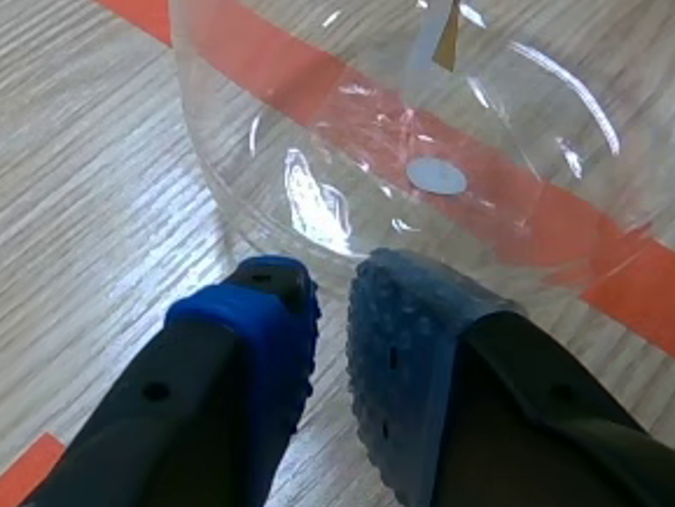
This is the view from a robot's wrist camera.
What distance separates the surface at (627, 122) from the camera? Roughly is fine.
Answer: Approximately 19cm.
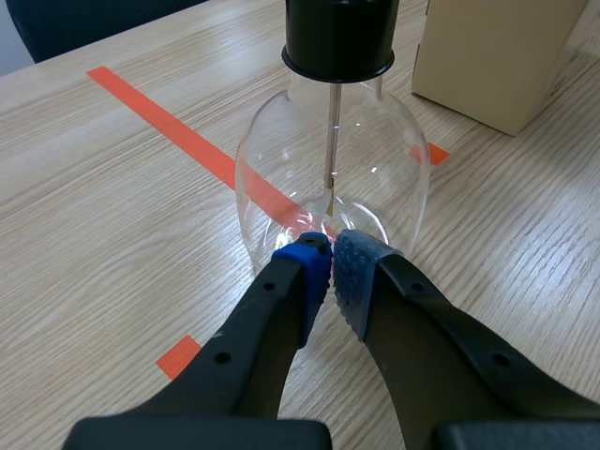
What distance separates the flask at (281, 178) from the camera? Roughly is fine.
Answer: Approximately 14cm.
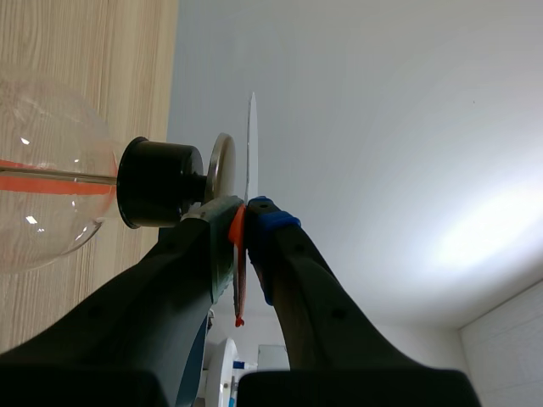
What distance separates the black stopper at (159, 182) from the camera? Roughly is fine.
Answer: Approximately 13cm.
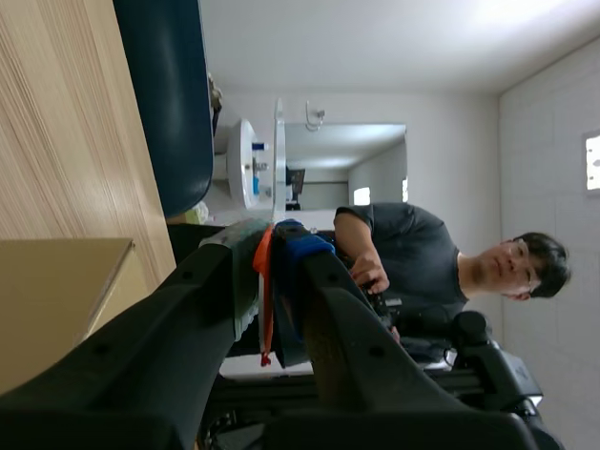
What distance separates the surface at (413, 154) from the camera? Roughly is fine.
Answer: Approximately 263cm.
